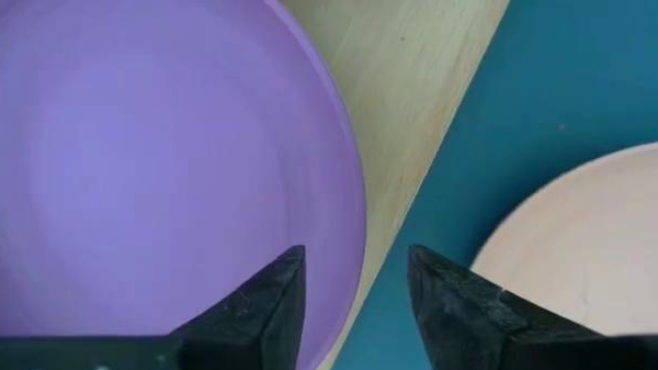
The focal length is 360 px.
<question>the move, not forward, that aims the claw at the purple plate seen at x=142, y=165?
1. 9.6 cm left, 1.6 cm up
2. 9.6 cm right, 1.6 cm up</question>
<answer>1.</answer>
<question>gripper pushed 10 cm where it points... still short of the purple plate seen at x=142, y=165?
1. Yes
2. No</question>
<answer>2.</answer>
